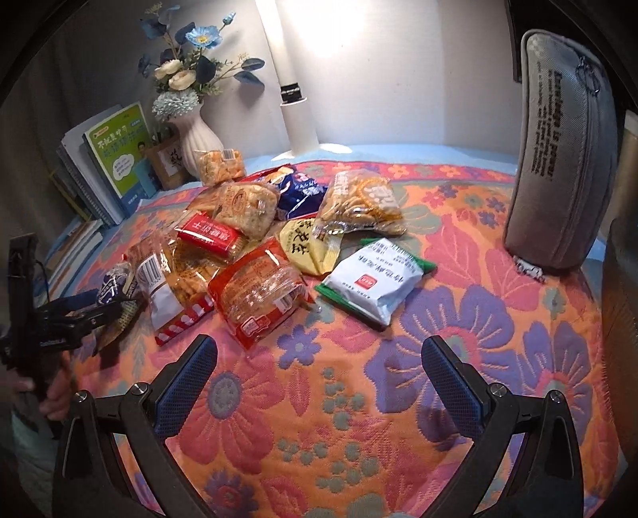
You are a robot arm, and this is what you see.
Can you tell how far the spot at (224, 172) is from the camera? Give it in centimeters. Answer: The camera is 31.7 cm from the spot at (224, 172).
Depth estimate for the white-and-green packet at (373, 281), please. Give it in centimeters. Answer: It's about 17.2 cm away.
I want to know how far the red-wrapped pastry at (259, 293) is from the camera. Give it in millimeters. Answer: It's roughly 168 mm from the lens.
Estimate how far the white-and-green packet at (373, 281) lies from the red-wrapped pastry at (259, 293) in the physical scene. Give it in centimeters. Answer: Roughly 8.1 cm.
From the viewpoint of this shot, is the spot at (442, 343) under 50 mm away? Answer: no
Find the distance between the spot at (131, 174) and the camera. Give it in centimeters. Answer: About 44.8 cm from the camera.
